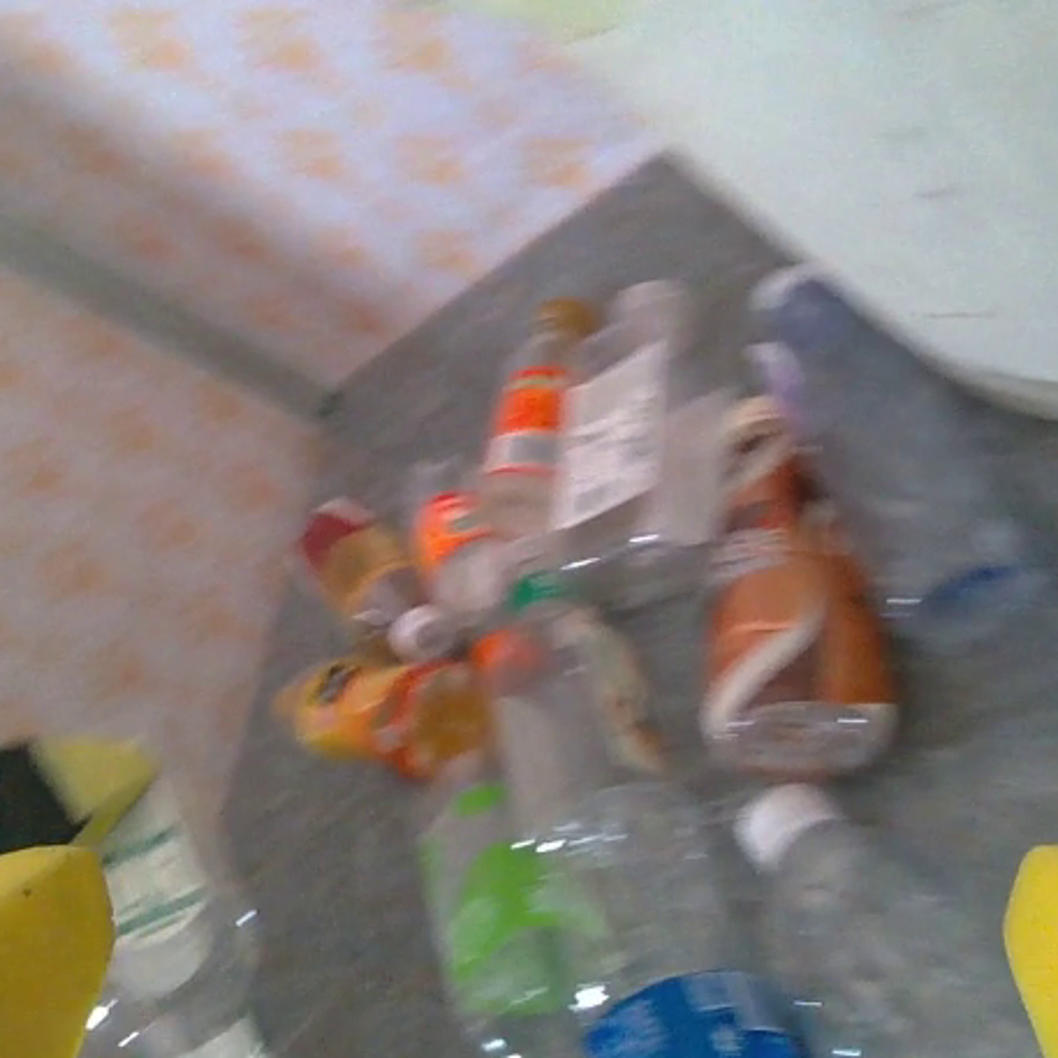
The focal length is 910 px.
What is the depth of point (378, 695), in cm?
47.7
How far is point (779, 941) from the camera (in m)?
0.306
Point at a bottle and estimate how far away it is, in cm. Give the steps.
Position in the image: (904, 994)
Edges: (787, 991), (973, 927)
Span in the image = sqrt((973 - 787)**2 + (991 - 927)**2) = 197 px
Actual span ~ 6.2 cm
Depth = focal length * actual span / span in the image = 910 * 6.2 / 197 = 28.6 cm
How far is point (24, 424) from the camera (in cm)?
78.8
